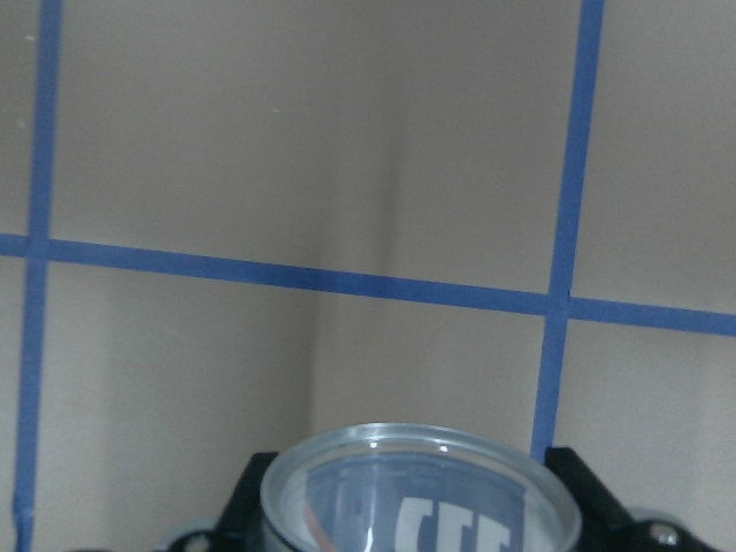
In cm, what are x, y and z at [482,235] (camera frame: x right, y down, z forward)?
(5.1, -1.9, 23.9)

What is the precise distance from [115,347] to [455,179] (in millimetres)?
170

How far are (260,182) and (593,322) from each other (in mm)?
162

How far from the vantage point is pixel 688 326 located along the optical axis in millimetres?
241

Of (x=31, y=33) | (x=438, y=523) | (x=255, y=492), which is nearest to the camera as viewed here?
(x=255, y=492)

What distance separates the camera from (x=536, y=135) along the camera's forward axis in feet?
0.779

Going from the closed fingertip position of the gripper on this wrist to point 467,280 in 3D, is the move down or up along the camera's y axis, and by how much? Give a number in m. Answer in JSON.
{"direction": "up", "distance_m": 0.057}

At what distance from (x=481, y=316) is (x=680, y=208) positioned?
101 mm

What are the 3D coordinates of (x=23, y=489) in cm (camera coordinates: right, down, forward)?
(-15.8, 9.7, 24.2)

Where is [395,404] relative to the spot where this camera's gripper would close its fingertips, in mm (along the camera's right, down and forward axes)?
(-1, -1, 80)

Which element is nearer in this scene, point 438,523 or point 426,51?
point 438,523

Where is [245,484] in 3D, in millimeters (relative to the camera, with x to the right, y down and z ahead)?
(-30, 50, 130)

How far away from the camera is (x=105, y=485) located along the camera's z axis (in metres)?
0.242

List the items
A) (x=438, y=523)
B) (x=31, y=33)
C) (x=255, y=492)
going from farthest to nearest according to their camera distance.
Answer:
1. (x=31, y=33)
2. (x=438, y=523)
3. (x=255, y=492)

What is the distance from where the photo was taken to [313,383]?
240 millimetres

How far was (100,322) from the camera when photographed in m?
0.240

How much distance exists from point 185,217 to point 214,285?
3.3 cm

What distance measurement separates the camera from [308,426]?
9.45 inches

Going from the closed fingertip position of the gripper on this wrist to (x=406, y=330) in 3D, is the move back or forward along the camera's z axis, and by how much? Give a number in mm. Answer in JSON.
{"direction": "forward", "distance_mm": 79}

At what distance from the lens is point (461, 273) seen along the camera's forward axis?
0.787 ft

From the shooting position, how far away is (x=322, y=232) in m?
0.239

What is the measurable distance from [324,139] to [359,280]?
0.211 ft

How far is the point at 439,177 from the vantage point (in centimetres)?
23.8

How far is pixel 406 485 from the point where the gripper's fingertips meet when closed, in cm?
1.0

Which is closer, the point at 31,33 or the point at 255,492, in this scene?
the point at 255,492

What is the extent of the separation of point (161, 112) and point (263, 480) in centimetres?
17.4

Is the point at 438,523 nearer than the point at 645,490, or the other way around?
the point at 438,523
